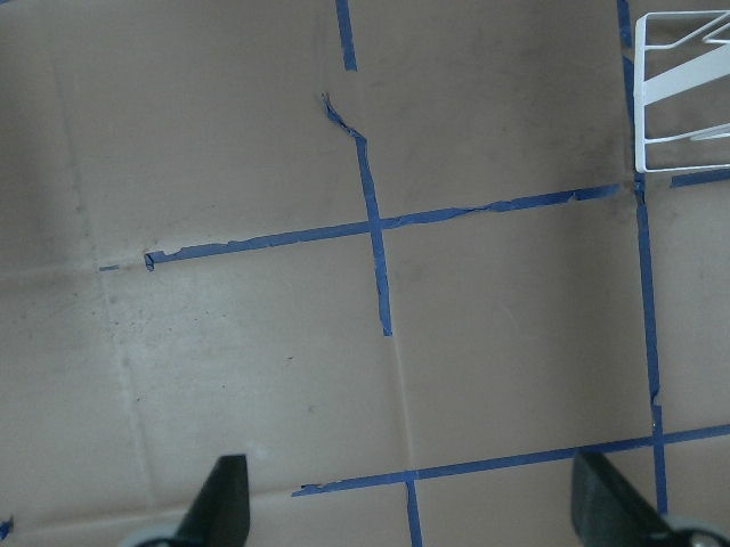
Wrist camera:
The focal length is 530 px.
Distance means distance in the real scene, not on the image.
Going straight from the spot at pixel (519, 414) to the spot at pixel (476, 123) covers 26.9 centimetres.
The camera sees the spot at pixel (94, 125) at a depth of 45.5 centimetres.
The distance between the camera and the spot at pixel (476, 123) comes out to 45.9 centimetres.
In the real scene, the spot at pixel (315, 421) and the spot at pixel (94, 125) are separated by 32.7 centimetres, point to point.
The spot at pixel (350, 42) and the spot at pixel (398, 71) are 4.7 centimetres apart.
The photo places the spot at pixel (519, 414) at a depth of 49.3 centimetres.
